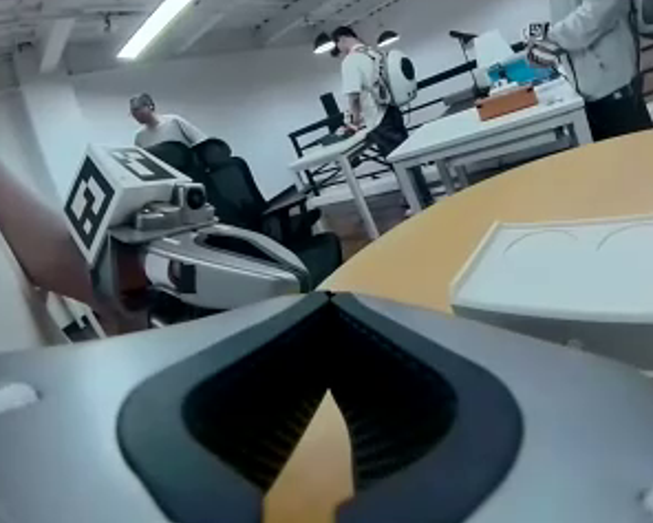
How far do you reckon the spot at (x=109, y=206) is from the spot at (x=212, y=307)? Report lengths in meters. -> A string stretched from the spot at (x=109, y=206) to the spot at (x=212, y=307) would measure 0.102 m.
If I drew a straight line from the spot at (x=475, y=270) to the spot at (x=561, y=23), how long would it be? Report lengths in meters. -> Between the spot at (x=475, y=270) and the spot at (x=561, y=23), the distance is 1.200 m.
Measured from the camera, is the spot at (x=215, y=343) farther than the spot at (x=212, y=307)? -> no
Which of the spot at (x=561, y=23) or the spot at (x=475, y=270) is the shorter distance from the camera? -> Weighing the spot at (x=561, y=23) against the spot at (x=475, y=270) for camera distance, the nearer is the spot at (x=475, y=270).
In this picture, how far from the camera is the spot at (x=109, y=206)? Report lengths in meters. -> The camera is separated from the spot at (x=109, y=206) by 0.213 m.
